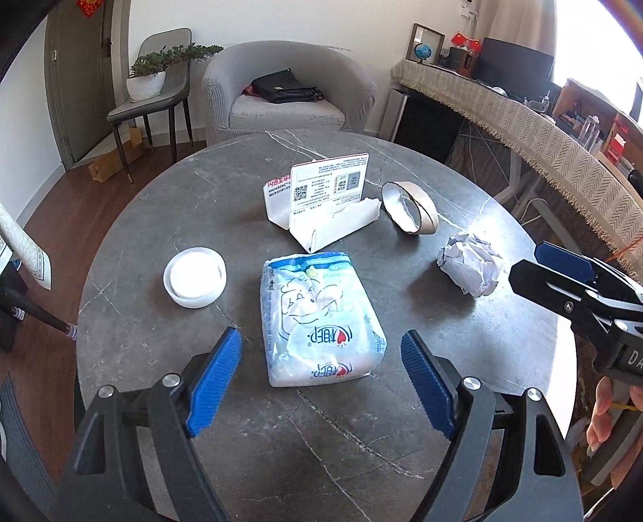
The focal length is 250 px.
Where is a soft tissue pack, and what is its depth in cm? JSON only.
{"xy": [318, 317], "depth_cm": 11.8}
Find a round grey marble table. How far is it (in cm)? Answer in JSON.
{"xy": [225, 193], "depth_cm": 20.4}
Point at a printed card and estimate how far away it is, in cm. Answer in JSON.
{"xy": [322, 201], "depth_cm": 17.9}
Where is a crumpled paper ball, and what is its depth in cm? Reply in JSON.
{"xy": [470, 265], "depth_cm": 14.7}
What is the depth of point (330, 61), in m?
0.921
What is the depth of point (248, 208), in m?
0.195
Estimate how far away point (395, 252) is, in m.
0.186
